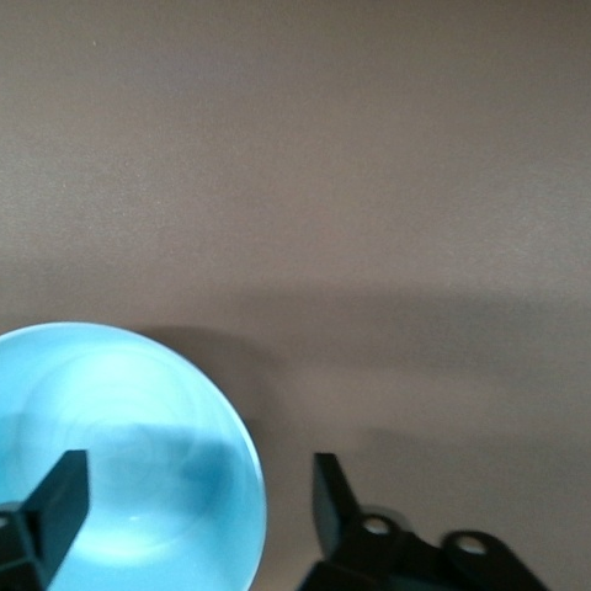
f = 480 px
Question: Align with the blue bowl at column 176, row 516: left or right? Reply in plain English.
Answer: Going by the photo, left.

Question: Up or down, going by the wrist camera, to point the end effector at the blue bowl at column 176, row 516? Reply in plain English.
Answer: Go down to aim at the blue bowl at column 176, row 516.

Question: What's the depth to the blue bowl at column 176, row 516? Reply in plain English.
Answer: I'd estimate 19.4 centimeters.

